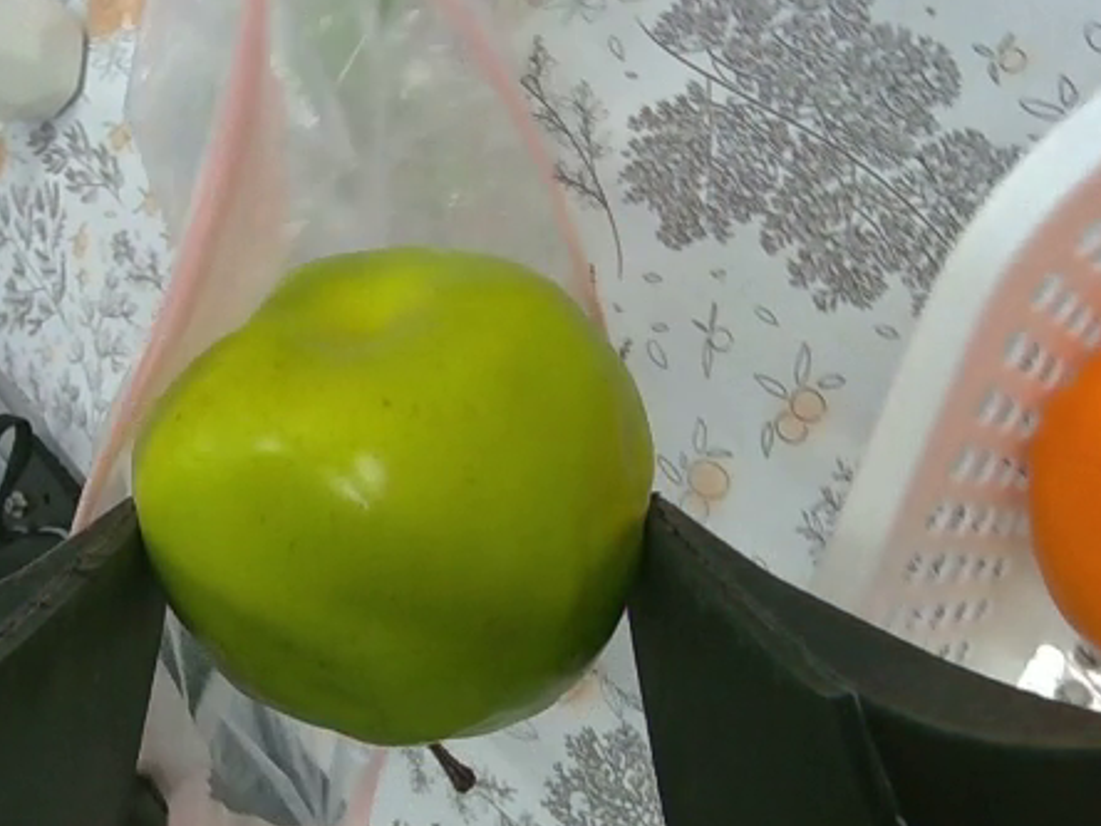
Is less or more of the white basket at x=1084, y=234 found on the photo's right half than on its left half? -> More.
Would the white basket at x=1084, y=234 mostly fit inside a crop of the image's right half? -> Yes.
